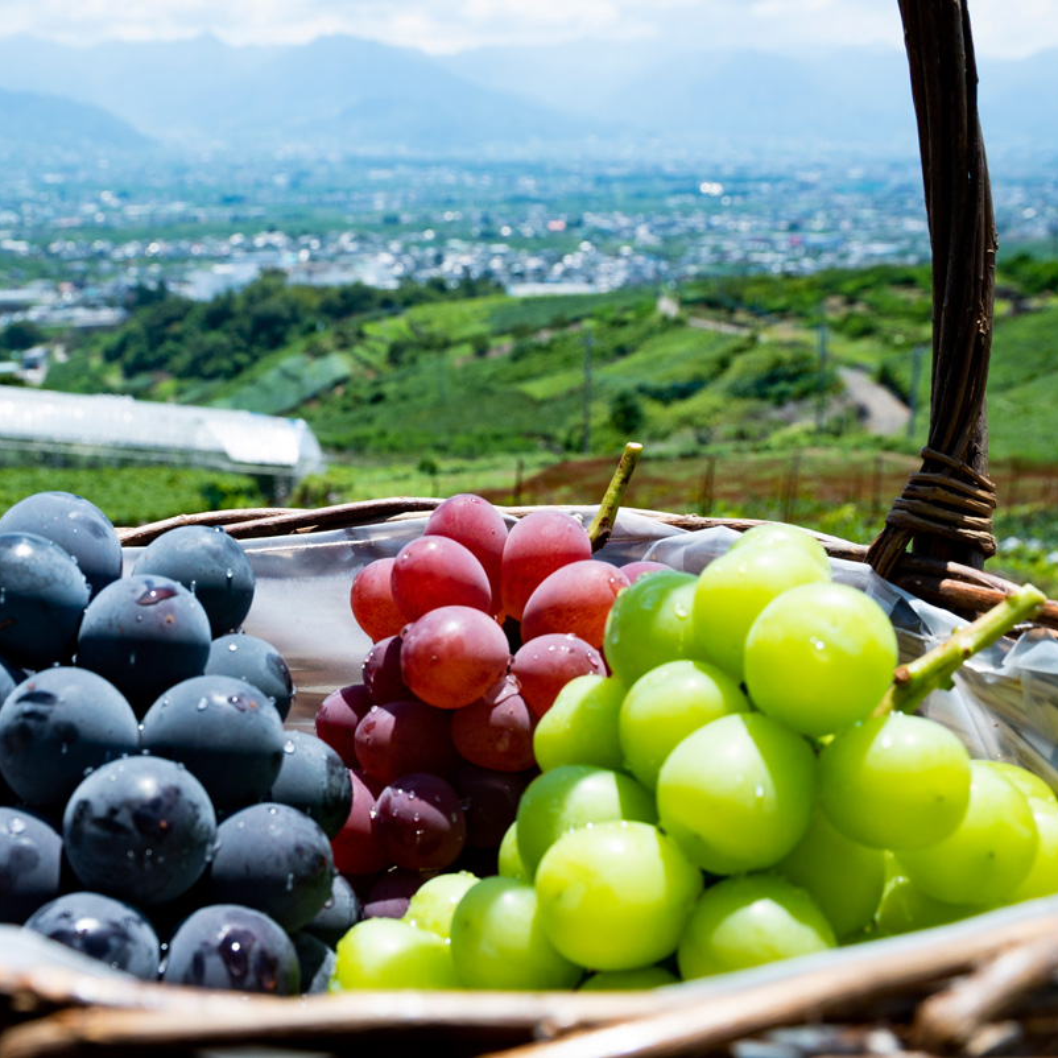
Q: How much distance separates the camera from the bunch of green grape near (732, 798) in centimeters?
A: 23.0cm
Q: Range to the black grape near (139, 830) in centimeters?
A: 24.8cm
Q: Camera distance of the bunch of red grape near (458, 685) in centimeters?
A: 31.4cm
